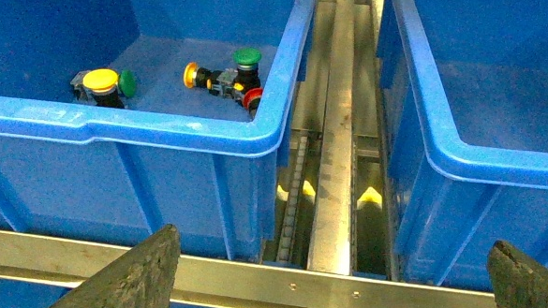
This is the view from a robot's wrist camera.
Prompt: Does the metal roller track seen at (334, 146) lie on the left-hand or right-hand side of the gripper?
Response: right

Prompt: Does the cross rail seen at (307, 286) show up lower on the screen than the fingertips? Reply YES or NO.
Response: YES

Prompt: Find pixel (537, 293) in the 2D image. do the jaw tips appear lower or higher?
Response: higher

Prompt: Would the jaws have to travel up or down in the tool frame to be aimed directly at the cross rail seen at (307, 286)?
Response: down

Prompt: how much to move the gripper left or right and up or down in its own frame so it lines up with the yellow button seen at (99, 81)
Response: 250 millimetres left, then 75 millimetres down

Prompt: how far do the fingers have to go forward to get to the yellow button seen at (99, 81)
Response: 367 millimetres

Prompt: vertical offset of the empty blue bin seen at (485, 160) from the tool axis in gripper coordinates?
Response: 38 millimetres down

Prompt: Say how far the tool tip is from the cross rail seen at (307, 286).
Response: 242 millimetres

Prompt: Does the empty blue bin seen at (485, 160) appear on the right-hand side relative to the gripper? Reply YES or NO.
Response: YES

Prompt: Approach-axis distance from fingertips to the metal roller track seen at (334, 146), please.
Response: 297 millimetres

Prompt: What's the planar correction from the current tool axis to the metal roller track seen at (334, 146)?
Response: 35 millimetres right, then 128 millimetres down

